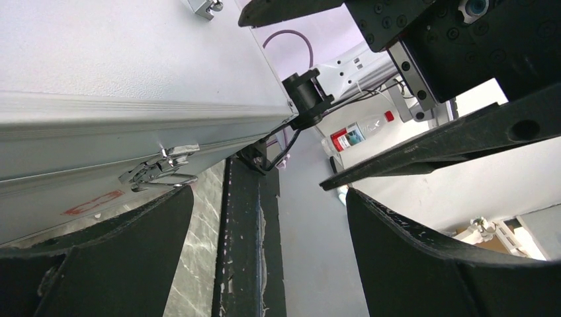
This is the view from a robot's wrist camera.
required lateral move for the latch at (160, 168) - left
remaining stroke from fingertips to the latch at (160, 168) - 9 mm
